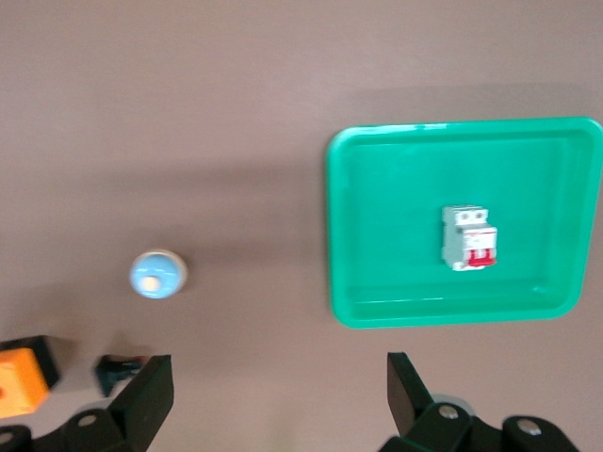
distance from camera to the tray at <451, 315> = 19.5 inches.
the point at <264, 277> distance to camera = 19.7 inches.
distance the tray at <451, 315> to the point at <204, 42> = 18.4 inches.
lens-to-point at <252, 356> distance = 21.1 inches.
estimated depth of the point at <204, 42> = 16.6 inches.
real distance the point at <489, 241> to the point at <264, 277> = 11.3 inches.
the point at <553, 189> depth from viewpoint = 18.7 inches.
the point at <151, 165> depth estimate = 18.0 inches.
